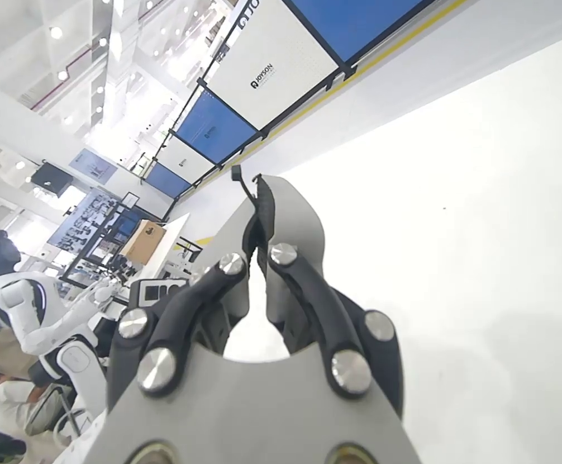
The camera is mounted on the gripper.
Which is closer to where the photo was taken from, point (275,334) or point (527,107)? Point (527,107) is nearer.
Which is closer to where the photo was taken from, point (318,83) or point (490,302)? Point (490,302) is nearer.
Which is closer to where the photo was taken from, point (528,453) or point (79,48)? Point (528,453) is nearer.
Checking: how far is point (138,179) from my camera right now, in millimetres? Somewhere near 5005 millimeters.
